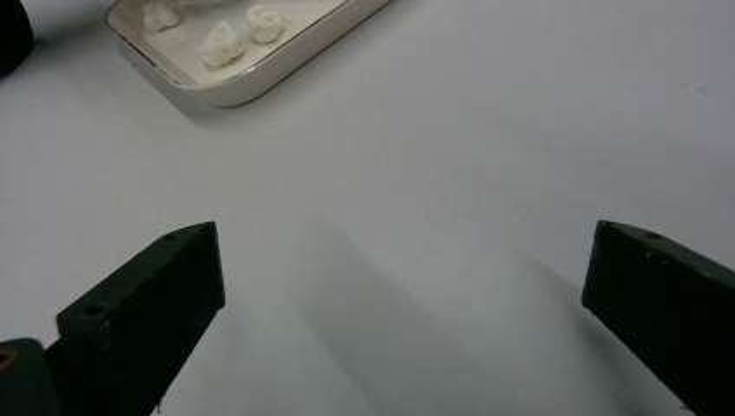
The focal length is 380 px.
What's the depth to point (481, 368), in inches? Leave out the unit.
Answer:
3.9
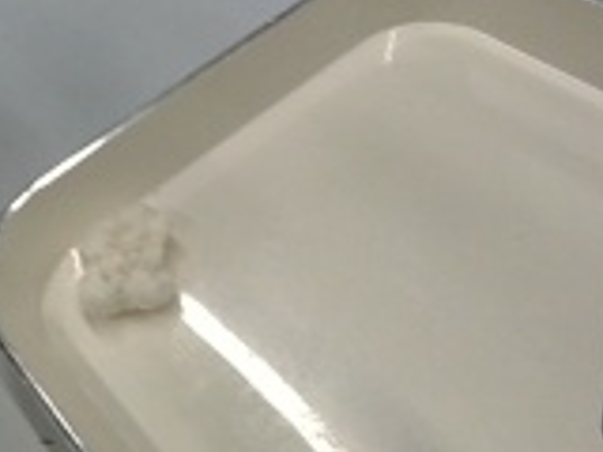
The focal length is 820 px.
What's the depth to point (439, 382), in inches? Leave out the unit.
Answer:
6.2
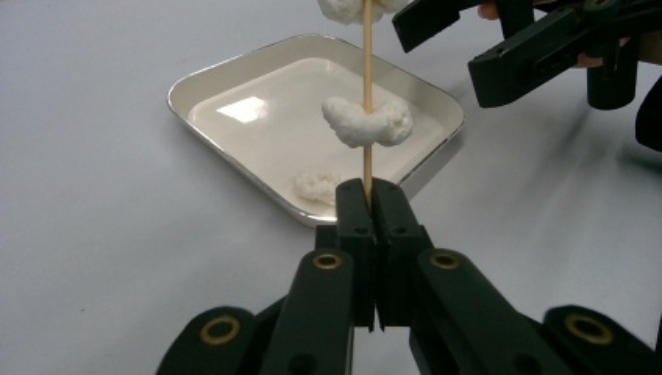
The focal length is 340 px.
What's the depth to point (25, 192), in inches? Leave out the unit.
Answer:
6.5
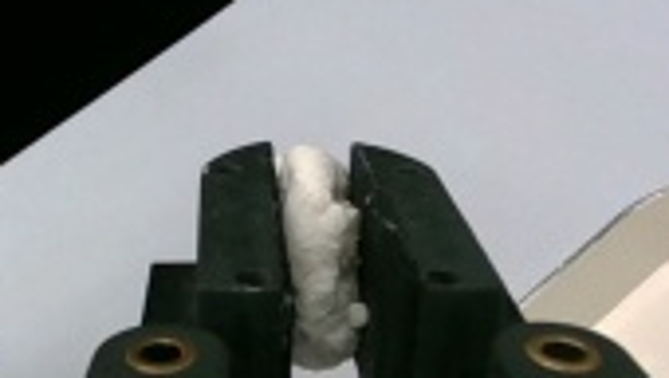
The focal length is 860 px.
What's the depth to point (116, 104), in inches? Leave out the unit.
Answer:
18.9
